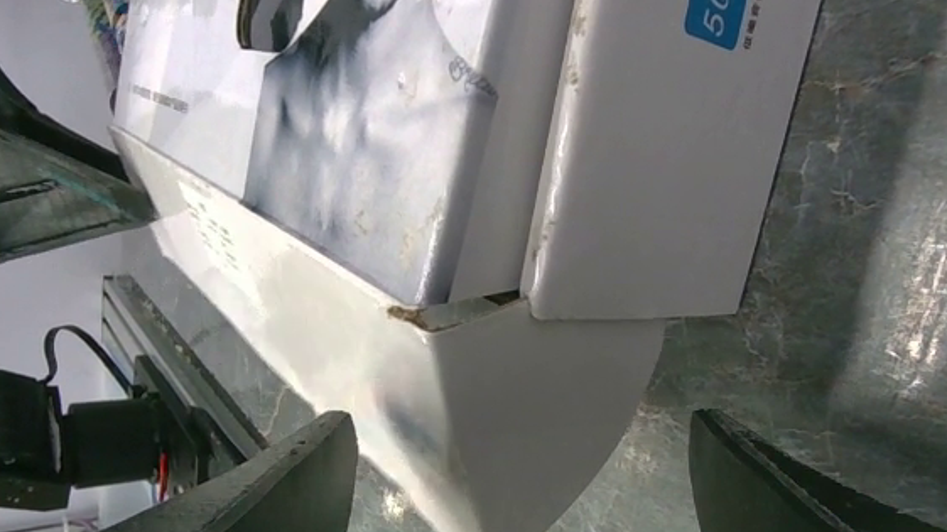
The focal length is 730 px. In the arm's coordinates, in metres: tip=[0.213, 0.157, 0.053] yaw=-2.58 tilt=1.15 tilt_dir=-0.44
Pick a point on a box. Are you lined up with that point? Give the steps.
Box: pixel (524, 164)
Going straight down, the gripper lands at: (522, 424)
Gap right in the image ≈ 0.027 m
Gap up in the image ≈ 0.046 m
Image right, in the arm's axes = (cos(yaw), sin(yaw)) = (cos(-2.58), sin(-2.58)) = (-0.846, -0.533)
Image up, in the arm's axes = (-sin(yaw), cos(yaw)) = (0.533, -0.846)
Move = gap right × image right + gap up × image up = 0.027 × (-0.846, -0.533) + 0.046 × (0.533, -0.846) = (0.002, -0.053) m
Target = tip + move = (0.213, 0.157) + (0.002, -0.053) = (0.215, 0.104) m
Distance to move = √(0.002² + (-0.053)²) = 0.053 m
Lined up (within 0.02 m)? 0.053 ≥ 0.02, so no
